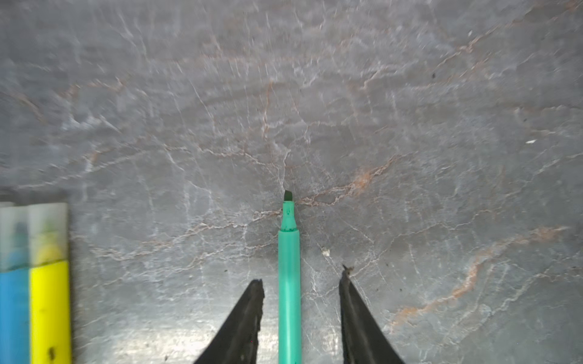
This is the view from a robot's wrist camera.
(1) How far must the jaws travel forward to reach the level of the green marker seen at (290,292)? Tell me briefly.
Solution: 1.0 inches ahead.
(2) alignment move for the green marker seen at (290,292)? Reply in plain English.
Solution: 0.2 inches to the left and 1.5 inches down in the tool frame.
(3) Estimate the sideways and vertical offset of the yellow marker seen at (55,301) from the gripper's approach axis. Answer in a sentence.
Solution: To line the gripper up with the yellow marker seen at (55,301) in its own frame, it should move 5.8 inches to the left and 1.3 inches down.
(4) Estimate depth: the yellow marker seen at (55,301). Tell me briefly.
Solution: Maybe 5.0 inches.
